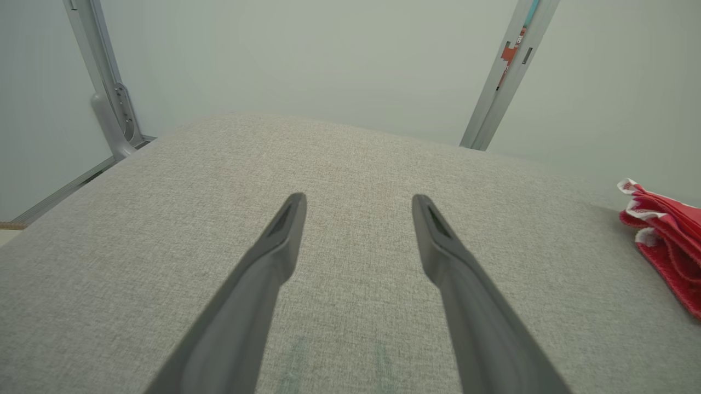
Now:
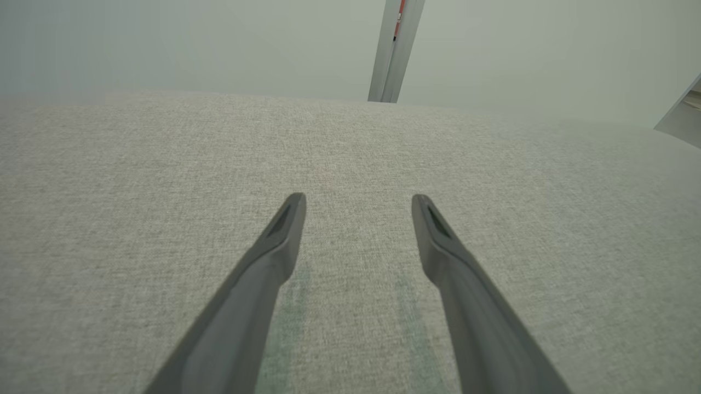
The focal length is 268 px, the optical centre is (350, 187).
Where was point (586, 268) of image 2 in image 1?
[626, 291]
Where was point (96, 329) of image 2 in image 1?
[340, 242]
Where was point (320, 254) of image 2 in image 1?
hidden
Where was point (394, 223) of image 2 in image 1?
[489, 232]
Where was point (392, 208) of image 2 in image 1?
[489, 223]
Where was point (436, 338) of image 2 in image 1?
[511, 293]
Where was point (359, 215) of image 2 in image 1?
[467, 222]
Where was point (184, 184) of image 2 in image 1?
[365, 184]
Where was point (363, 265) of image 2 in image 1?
[470, 248]
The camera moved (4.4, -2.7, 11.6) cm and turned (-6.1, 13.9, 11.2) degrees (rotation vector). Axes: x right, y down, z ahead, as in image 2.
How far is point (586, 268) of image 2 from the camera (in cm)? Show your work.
Same point in image 1: (626, 291)
Lens distortion: too large to triangulate
Depth by eye: about 15.2 cm
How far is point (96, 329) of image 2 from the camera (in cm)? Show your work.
Same point in image 1: (340, 242)
Lens distortion: too large to triangulate
Depth by eye: about 9.6 cm
